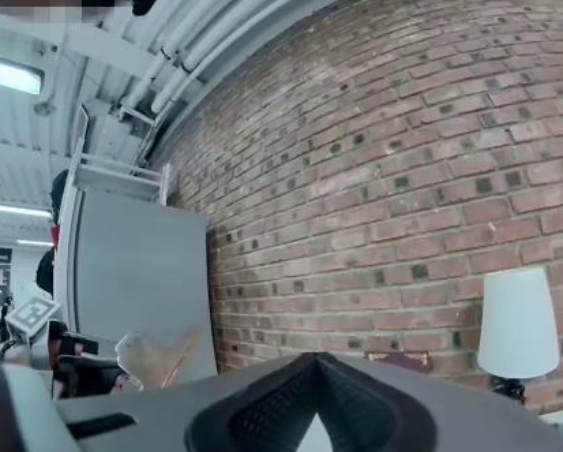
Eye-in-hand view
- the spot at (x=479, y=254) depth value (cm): 33.2
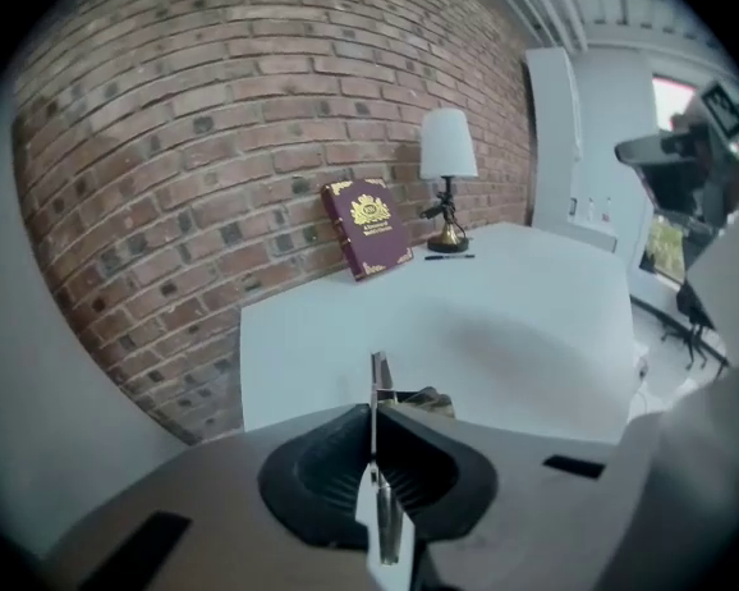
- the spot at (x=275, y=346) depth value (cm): 28.7
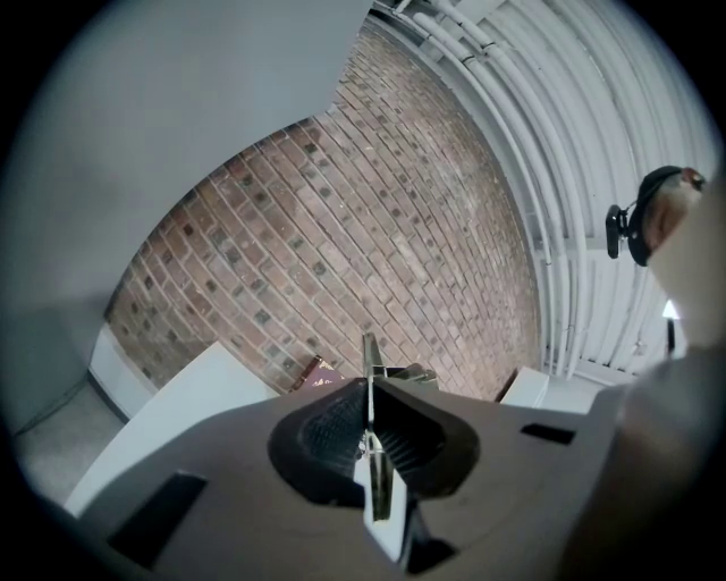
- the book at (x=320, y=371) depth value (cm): 50.7
